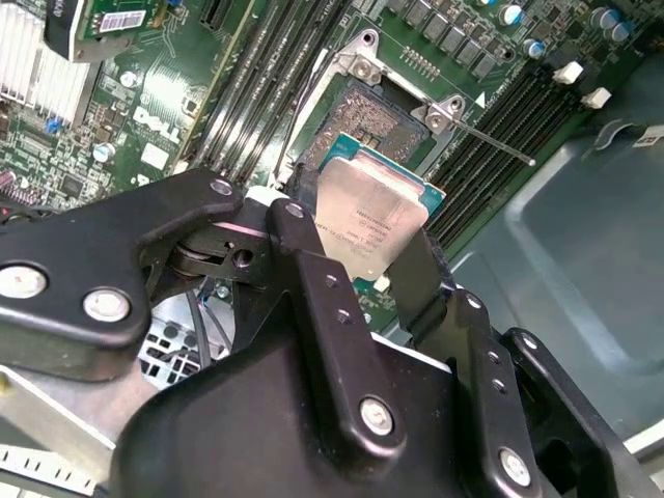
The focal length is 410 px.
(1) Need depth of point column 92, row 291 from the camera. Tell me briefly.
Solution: Measured from the camera, point column 92, row 291 is 6 centimetres away.
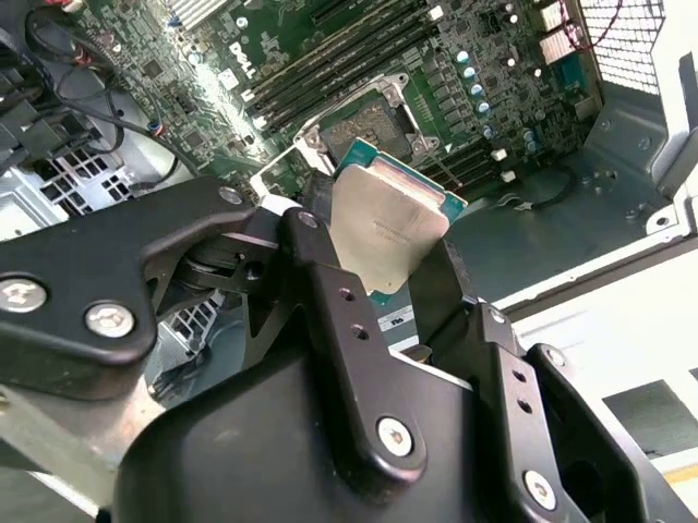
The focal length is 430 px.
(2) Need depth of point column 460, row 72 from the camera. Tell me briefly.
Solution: Measured from the camera, point column 460, row 72 is 32 centimetres away.
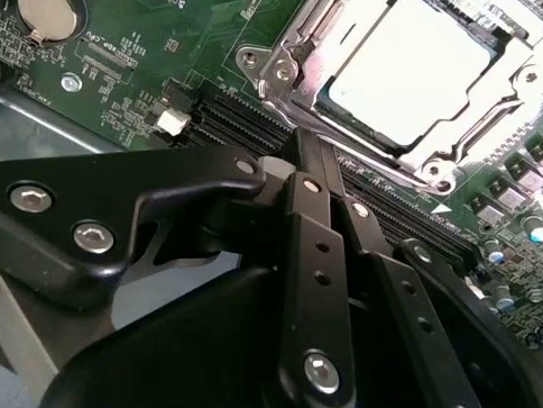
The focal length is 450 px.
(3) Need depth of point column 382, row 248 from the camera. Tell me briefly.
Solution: Measured from the camera, point column 382, row 248 is 11 centimetres away.
